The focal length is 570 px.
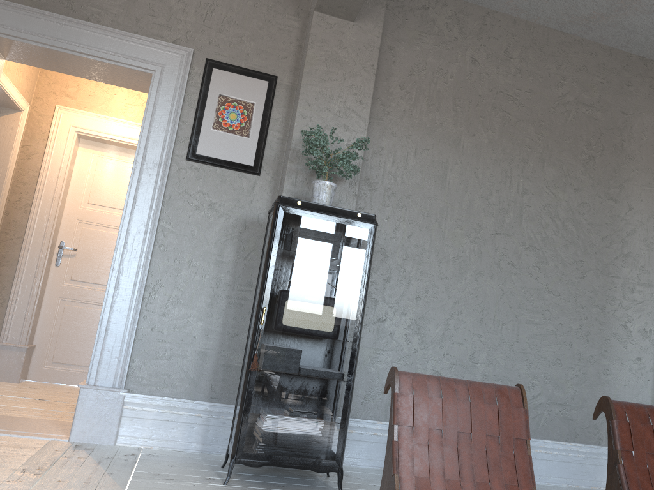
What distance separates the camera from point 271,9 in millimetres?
3728

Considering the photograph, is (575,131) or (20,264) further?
(20,264)

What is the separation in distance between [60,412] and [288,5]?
313 centimetres

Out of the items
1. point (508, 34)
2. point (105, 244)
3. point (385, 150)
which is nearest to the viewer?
point (385, 150)

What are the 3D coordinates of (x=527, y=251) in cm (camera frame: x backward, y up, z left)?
(-403, -4, -126)

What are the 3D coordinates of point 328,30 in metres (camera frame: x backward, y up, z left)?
(-3.60, 1.36, 0.15)

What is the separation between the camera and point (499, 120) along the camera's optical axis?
4088 mm

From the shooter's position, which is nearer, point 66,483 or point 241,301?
point 66,483

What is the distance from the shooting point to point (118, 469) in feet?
8.94

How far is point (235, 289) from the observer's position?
346cm

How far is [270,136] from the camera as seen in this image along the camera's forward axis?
363 centimetres

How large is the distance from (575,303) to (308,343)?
2183mm

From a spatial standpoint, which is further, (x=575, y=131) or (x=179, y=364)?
(x=575, y=131)

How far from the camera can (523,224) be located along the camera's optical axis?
4.04 meters

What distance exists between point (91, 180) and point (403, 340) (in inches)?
131

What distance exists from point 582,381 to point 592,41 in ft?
8.51

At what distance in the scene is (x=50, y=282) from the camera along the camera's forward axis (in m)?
4.98

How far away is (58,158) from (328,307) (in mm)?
3328

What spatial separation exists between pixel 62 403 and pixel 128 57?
251 cm

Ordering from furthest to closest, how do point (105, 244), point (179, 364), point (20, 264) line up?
point (105, 244) → point (20, 264) → point (179, 364)

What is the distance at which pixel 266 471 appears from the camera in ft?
10.2

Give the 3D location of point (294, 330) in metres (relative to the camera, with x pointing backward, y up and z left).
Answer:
(-2.91, -0.44, 0.29)

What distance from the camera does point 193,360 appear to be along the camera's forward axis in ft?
11.0
